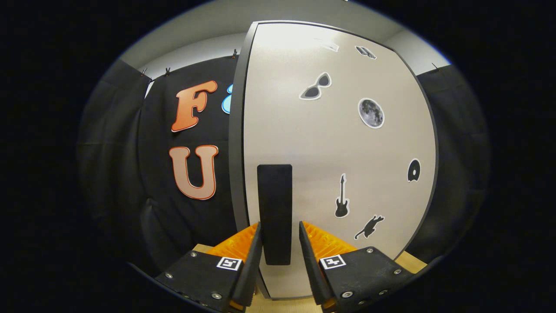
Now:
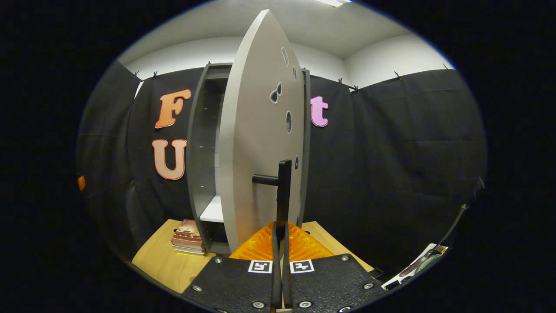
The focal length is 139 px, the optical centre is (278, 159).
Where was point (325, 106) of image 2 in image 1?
hidden
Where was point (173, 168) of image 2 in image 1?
[199, 184]
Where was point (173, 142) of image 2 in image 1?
[198, 150]
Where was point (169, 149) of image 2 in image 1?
[192, 159]
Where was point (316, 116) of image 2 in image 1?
hidden
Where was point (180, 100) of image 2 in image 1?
[202, 94]
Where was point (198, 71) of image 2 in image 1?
[223, 61]
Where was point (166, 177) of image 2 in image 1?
[191, 196]
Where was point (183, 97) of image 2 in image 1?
[206, 90]
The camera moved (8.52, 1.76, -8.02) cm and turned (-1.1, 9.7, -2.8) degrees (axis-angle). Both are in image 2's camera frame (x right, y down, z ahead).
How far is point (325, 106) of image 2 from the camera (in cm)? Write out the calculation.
Same point in image 1: hidden, so can't triangulate
Depth ≈ 43.0 cm
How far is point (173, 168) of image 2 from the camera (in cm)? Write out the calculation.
Same point in image 1: (199, 184)
Lens distortion: too large to triangulate
Depth ≈ 31.8 cm
